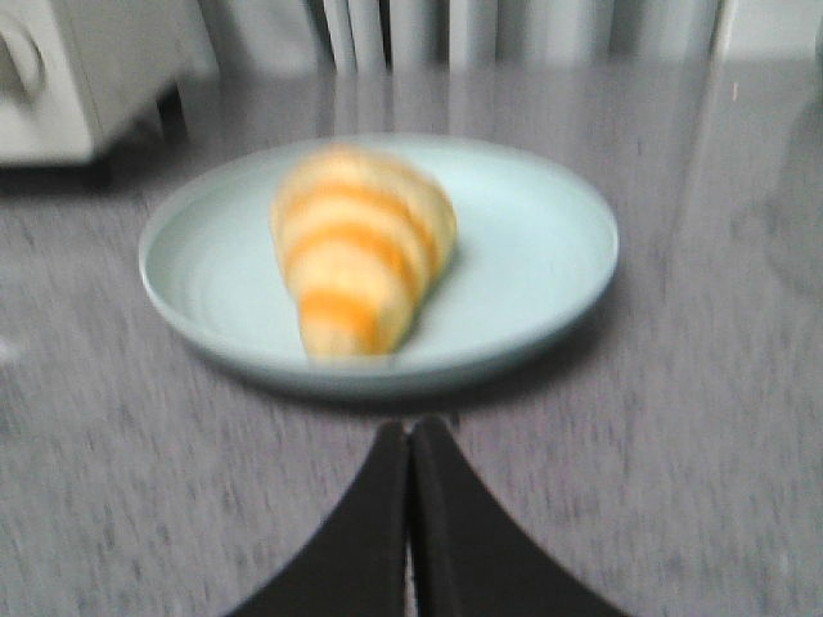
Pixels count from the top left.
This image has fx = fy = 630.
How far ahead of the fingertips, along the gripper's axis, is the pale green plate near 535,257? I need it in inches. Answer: approximately 7.2 inches
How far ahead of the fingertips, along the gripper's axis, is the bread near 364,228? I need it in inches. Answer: approximately 5.5 inches
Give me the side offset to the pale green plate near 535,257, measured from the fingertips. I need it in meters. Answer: right by 0.058 meters
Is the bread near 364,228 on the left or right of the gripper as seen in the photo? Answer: left
